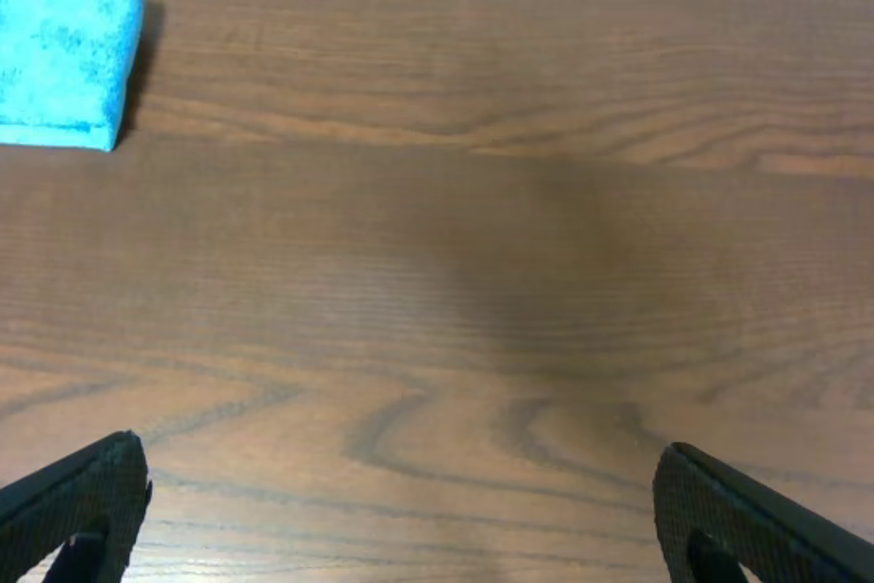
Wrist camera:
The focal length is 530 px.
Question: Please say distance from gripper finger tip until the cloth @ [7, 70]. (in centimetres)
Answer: 40.7 centimetres

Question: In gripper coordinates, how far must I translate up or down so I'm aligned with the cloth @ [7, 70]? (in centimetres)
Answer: up 6.0 centimetres

